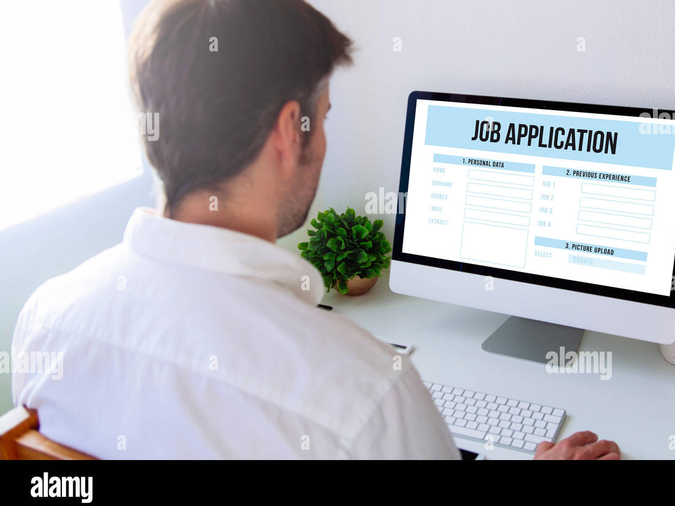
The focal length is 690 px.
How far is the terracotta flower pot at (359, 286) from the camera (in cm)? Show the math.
Endpoints: (346, 282), (377, 282)
Actual span ≈ 7.0 cm
Apparent span = 377 - 346 = 31 px
Depth = focal length * actual span / apparent span = 690 * 7.0 / 31 = 155.8 cm
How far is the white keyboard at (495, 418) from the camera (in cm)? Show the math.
Endpoints: (425, 385), (565, 413)
Actual span ≈ 22.9 cm
Apparent span = sqrt((565 - 425)^2 + (413 - 385)^2) = 143 px
Depth = focal length * actual span / apparent span = 690 * 22.9 / 143 = 110.5 cm
